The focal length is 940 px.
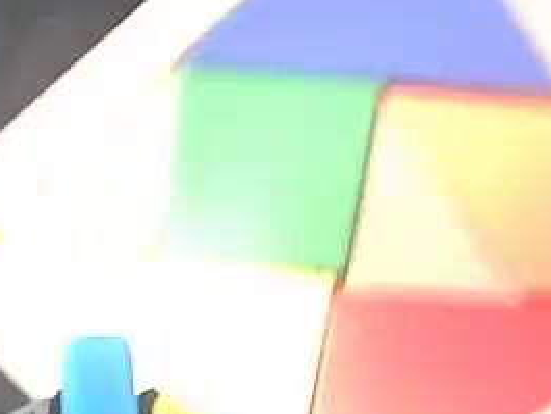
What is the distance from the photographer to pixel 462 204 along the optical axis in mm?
181

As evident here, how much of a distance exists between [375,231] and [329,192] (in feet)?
0.039

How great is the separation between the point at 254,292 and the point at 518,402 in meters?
0.060

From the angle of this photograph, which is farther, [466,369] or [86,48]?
[466,369]

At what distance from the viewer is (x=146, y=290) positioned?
0.584ft

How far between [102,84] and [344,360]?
7.2cm

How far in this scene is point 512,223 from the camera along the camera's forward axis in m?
0.183

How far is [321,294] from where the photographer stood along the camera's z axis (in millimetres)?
183

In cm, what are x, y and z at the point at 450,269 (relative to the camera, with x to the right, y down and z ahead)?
(3.2, 1.2, 18.4)

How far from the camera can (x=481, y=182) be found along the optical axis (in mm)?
179

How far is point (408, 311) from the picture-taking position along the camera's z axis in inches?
7.35

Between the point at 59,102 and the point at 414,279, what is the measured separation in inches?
2.92

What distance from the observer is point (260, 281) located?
0.593ft

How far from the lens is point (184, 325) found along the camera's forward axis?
18.2 cm

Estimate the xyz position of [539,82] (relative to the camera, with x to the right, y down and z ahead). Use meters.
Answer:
(0.044, -0.021, 0.174)

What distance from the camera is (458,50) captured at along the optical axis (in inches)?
6.63

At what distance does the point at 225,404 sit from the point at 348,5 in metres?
0.080

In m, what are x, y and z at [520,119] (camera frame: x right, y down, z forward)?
(0.042, -0.015, 0.176)

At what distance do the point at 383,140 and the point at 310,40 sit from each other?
0.074 feet
